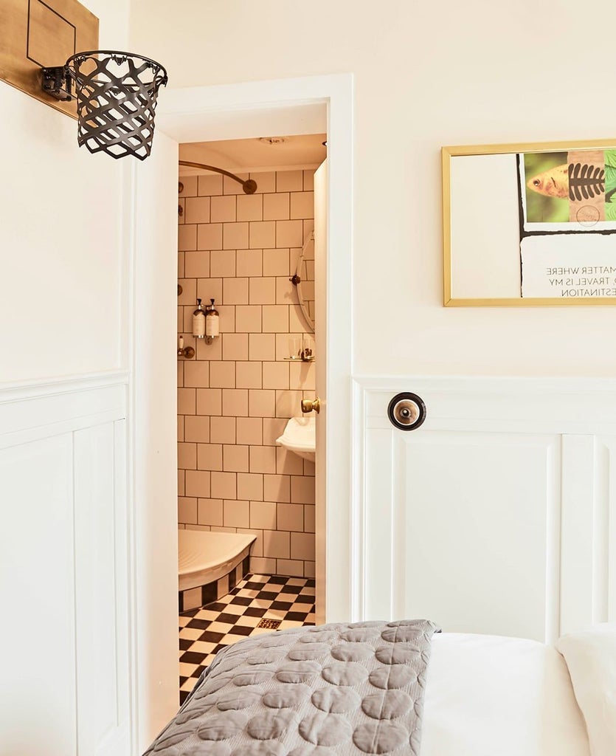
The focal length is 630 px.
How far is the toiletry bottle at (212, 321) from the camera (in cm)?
370.7
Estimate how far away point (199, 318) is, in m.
3.713
